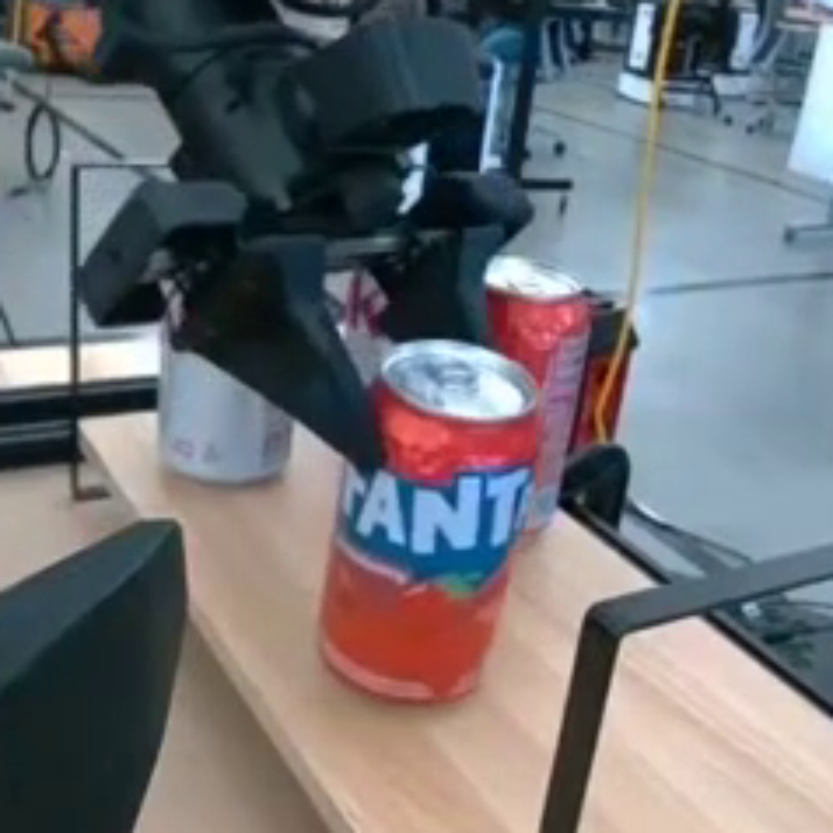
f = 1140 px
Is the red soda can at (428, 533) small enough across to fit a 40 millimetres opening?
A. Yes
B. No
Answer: B
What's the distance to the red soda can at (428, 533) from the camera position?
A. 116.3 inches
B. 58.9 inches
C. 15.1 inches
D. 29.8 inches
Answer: C
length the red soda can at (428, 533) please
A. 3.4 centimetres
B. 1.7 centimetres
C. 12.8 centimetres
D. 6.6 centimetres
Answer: C
